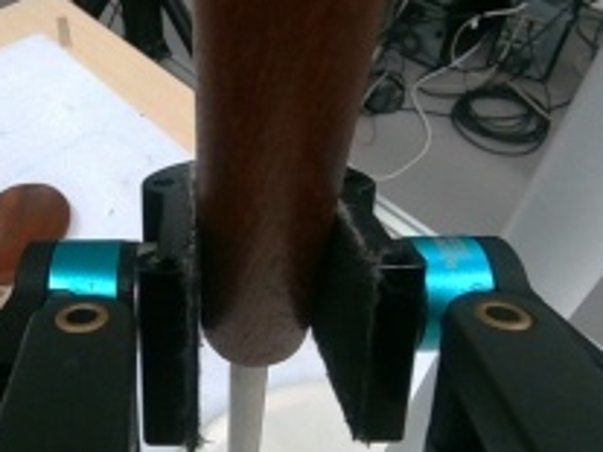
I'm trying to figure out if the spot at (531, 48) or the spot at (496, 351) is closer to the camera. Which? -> The spot at (496, 351).
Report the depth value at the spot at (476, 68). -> About 1.72 m.
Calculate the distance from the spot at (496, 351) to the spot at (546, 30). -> About 1.72 m.
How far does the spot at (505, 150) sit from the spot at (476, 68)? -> About 0.28 m.
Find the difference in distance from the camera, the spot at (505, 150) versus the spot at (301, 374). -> About 1.13 m.
